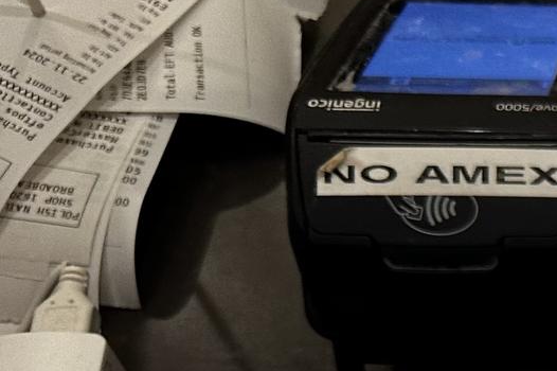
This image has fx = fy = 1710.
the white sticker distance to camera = 18 in.
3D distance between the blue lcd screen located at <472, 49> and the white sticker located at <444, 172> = 2 in.
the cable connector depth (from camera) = 20 in.
